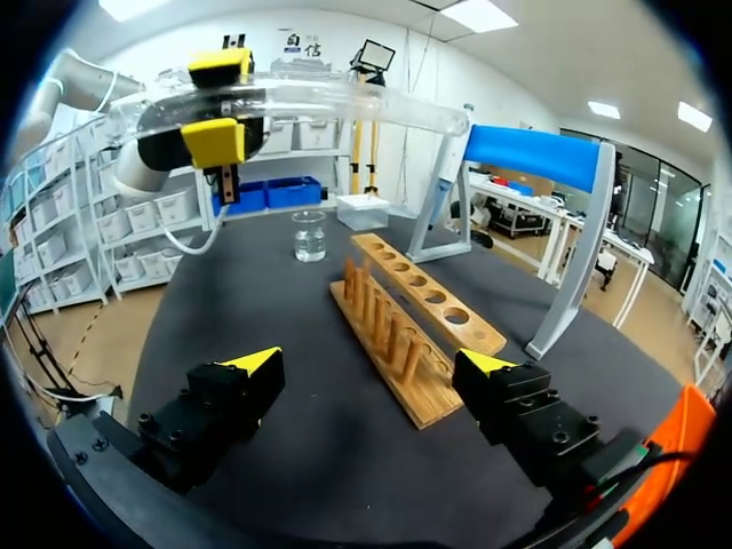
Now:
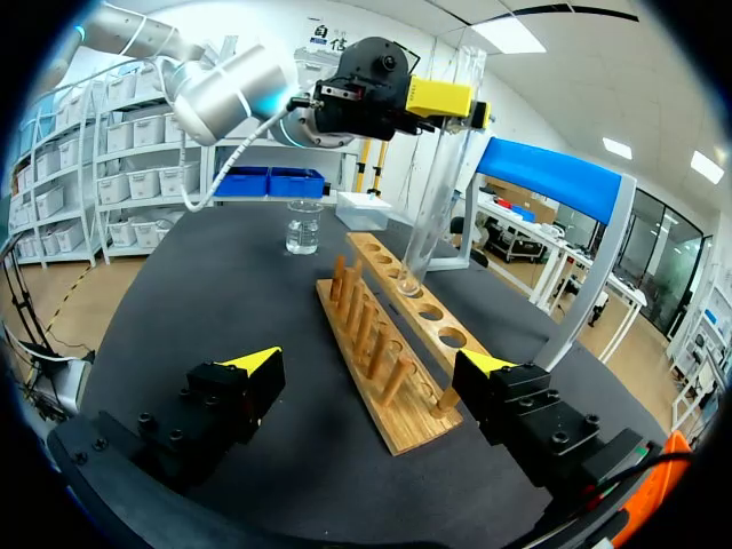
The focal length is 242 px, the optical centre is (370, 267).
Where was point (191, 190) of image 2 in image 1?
[192, 215]
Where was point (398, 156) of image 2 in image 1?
[389, 149]
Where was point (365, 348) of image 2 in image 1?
[382, 337]
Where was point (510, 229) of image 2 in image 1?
[510, 205]
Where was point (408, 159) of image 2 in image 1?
[400, 151]
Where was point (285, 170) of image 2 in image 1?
[281, 181]
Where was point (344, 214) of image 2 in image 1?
[346, 217]
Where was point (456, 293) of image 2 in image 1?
[461, 276]
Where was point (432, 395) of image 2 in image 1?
[448, 371]
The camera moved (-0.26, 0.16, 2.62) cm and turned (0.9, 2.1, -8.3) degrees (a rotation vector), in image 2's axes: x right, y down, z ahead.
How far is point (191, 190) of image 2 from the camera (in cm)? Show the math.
In image 1: (192, 215)
Lens distortion: too large to triangulate
Estimated depth ≈ 146.0 cm
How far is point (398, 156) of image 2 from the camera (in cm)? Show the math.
In image 1: (389, 149)
Lens distortion: too large to triangulate
Estimated depth ≈ 242.9 cm
